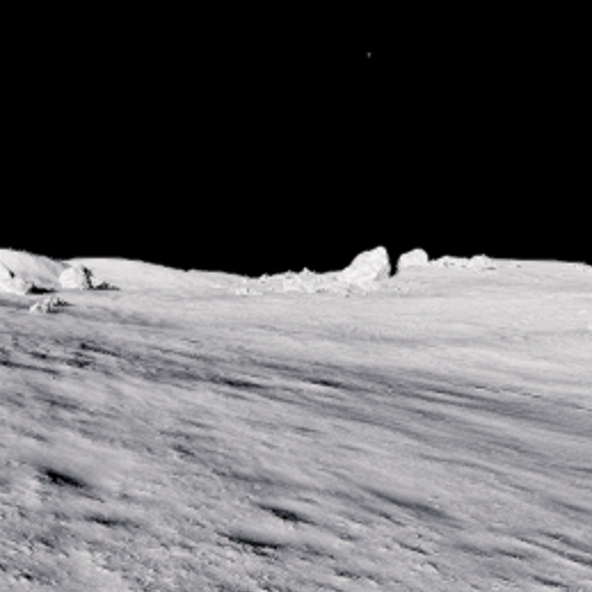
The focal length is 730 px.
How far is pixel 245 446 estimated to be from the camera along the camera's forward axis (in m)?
10.4

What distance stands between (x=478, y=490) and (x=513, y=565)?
2.90 m

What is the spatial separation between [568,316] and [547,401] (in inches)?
885

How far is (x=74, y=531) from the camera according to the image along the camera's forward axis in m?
5.88

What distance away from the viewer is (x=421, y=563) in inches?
270

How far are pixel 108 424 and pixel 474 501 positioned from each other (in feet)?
16.5

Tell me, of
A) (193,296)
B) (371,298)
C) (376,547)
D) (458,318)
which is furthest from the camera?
(193,296)

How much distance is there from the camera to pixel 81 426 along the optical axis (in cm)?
986

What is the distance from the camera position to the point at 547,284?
53.3m

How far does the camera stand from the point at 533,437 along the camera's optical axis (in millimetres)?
15640

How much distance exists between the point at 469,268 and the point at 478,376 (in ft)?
112

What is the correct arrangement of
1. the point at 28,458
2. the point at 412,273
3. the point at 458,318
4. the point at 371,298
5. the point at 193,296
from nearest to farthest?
the point at 28,458 < the point at 458,318 < the point at 371,298 < the point at 193,296 < the point at 412,273

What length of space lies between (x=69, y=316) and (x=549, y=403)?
22.2 metres

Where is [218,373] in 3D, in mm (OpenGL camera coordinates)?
(-2083, -2049, -18522)

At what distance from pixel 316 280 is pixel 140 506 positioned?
51657 mm

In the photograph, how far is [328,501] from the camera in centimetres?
832

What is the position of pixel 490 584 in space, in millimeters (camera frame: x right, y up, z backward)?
(1645, -2559, -6676)

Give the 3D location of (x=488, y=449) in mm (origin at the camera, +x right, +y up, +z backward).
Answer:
(3242, -2758, -13497)

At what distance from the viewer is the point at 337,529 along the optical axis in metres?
7.39

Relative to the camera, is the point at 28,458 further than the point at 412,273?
No

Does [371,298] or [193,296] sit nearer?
[371,298]

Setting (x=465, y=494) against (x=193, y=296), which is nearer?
(x=465, y=494)

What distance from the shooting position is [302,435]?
39.3 ft
